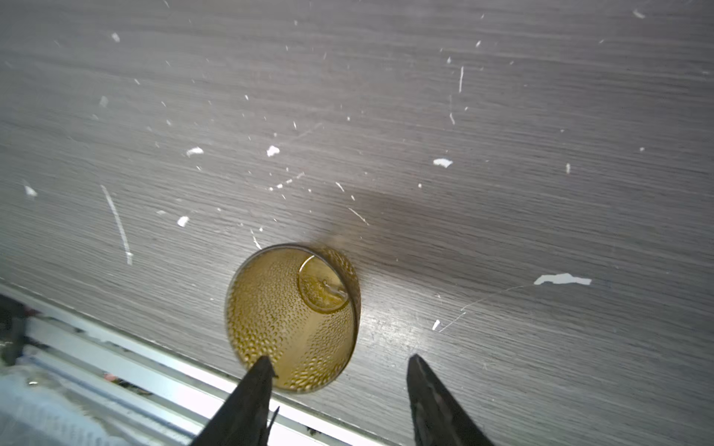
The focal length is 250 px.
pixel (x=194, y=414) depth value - 23.5 centimetres.
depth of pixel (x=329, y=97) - 20.1 centimetres.
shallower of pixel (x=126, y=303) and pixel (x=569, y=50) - Pixel (x=569, y=50).
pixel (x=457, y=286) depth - 18.7 centimetres.
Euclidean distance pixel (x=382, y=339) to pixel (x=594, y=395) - 14.6 centimetres.
